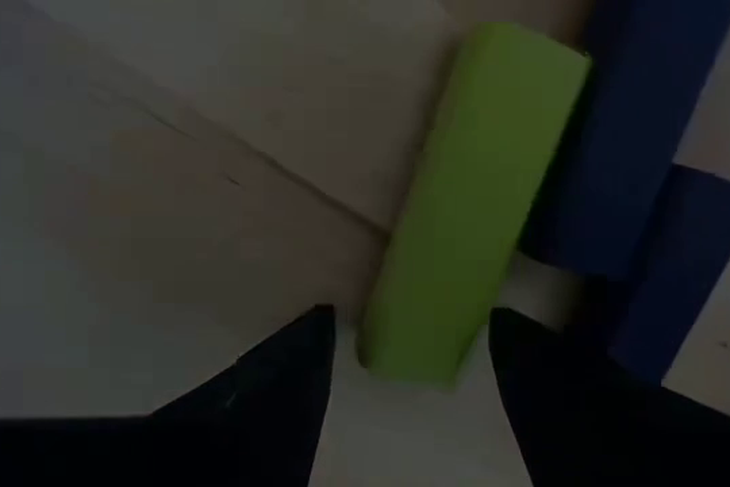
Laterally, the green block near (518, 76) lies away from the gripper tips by 0.6 inches to the right.
